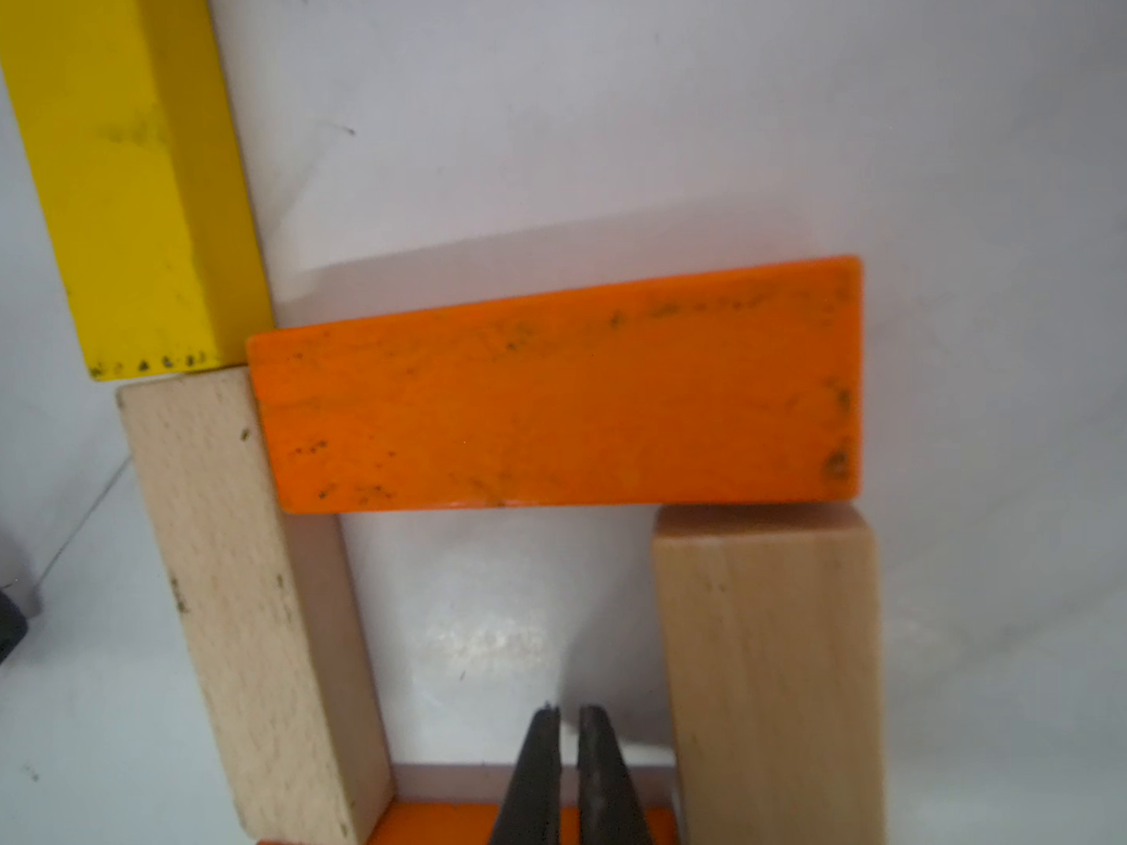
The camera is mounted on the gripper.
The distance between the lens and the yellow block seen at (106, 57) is 3.1 inches.
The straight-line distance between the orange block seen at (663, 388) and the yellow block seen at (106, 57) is 3.7 inches.
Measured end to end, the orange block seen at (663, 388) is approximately 3.5 inches.
